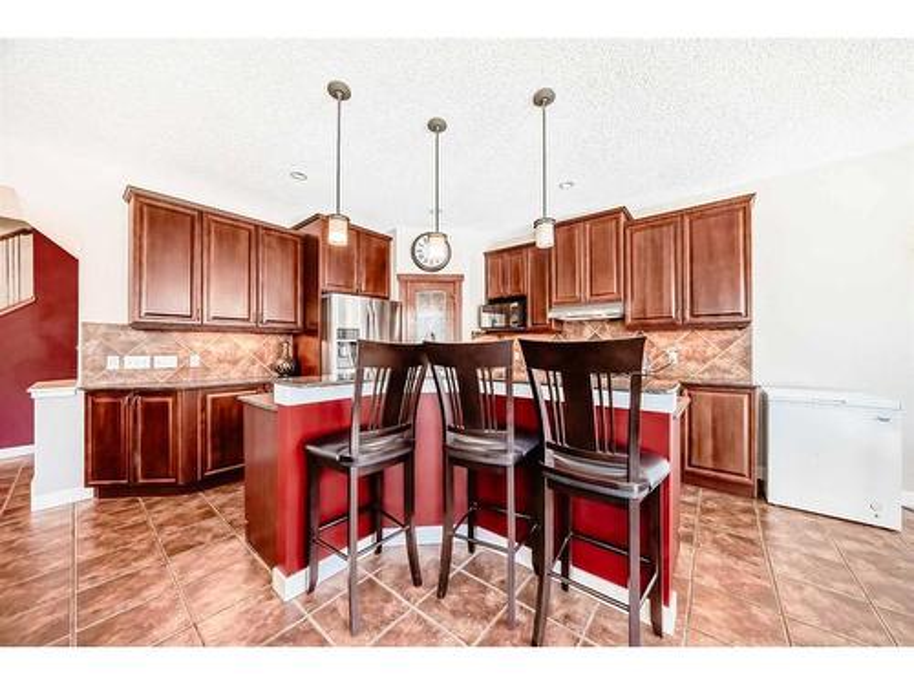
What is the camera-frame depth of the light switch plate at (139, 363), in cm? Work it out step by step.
Opposite edges: (123, 362), (151, 362)
Actual size parallel to the image plane ≈ 25.3 cm
Size in the image = 151 - 123 = 28 px
Focal length ≈ 340 px
Distance from the camera = focal length * actual size / size in the image = 340 * 25.3 / 28 = 307.2 cm
